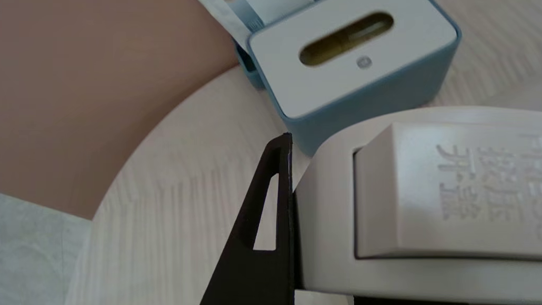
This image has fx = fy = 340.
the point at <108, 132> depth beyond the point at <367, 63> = 8.2in
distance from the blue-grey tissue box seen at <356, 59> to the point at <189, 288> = 11.0in
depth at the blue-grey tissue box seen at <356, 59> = 12.1in
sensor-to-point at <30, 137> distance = 18.6in
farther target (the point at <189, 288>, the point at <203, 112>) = the point at <203, 112>
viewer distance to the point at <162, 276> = 14.3in
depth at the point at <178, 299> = 13.7in
